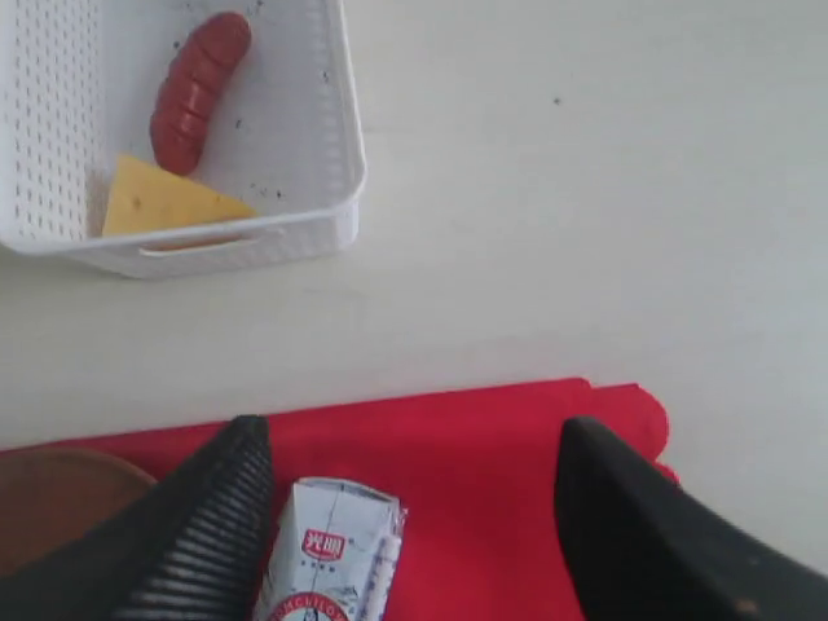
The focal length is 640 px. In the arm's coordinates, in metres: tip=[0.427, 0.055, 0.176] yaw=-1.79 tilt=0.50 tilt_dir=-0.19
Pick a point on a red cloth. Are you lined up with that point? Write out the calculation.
Red cloth: at (467, 458)
Spot straight below the gripper: (411, 412)
Offset right in the picture ~ 0.027 m
Offset up in the picture ~ -0.021 m
Picture right, in the arm's axes = (cos(yaw), sin(yaw)) = (cos(-1.79), sin(-1.79)) = (-0.217, -0.976)
Picture up, in the arm's axes = (-sin(yaw), cos(yaw)) = (0.976, -0.217)
Move = offset right * picture right + offset up * picture up = 0.027 * (-0.217, -0.976) + (-0.021) * (0.976, -0.217) = (-0.026, -0.022) m
Target = tip + move = (0.427, 0.055) + (-0.026, -0.022) = (0.401, 0.033) m
Distance to move = sqrt((-0.026)**2 + (-0.022)**2) = 0.034 m
Lined up (within 0.02 m)? 0.034 >= 0.02, so no
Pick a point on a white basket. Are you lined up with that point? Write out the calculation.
White basket: at (84, 64)
Spot straight below the gripper: (411, 412)
Offset right in the picture ~ -0.177 m
Offset up in the picture ~ 0.180 m
Picture right, in the arm's axes = (cos(yaw), sin(yaw)) = (cos(-1.79), sin(-1.79)) = (-0.217, -0.976)
Picture up, in the arm's axes = (-sin(yaw), cos(yaw)) = (0.976, -0.217)
Move = offset right * picture right + offset up * picture up = -0.177 * (-0.217, -0.976) + 0.180 * (0.976, -0.217) = (0.214, 0.134) m
Target = tip + move = (0.427, 0.055) + (0.214, 0.134) = (0.641, 0.189) m
Distance to move = sqrt(0.214**2 + 0.134**2) = 0.252 m
Lined up (within 0.02 m)? 0.252 >= 0.02, so no
